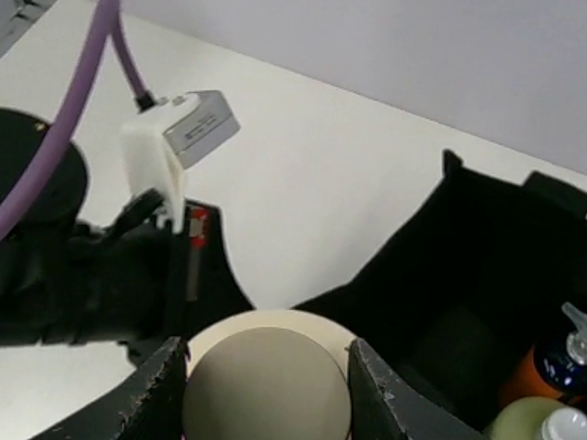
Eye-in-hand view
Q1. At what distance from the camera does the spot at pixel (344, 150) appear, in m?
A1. 0.745 meters

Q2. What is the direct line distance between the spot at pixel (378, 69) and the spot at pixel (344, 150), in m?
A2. 0.104 meters

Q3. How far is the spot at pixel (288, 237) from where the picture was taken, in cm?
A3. 68.5 centimeters

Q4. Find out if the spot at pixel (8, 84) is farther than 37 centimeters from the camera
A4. yes

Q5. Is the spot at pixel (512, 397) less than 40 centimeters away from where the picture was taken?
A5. no

